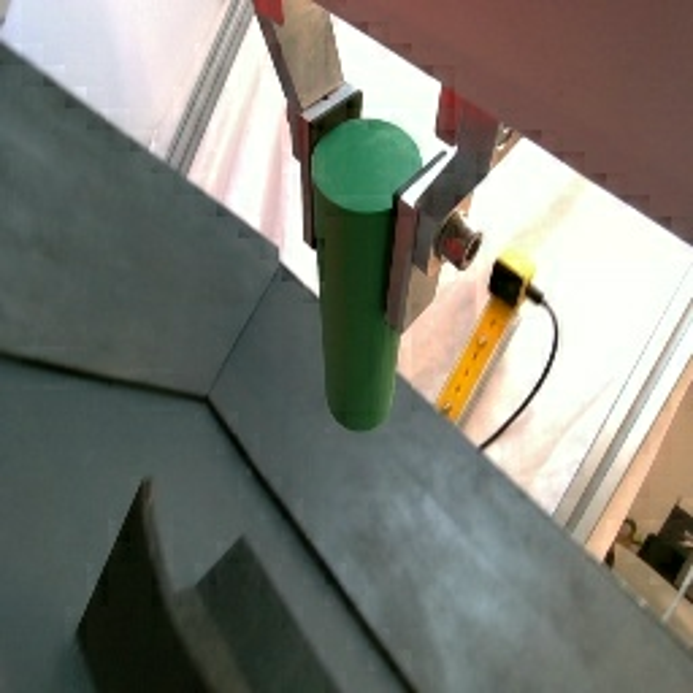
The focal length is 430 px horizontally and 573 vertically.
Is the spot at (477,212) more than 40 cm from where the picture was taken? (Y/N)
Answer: Y
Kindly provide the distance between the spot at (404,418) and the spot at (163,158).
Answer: 77.3 cm
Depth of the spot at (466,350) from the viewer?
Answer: 56.5 cm
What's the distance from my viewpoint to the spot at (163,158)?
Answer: 96.7 cm
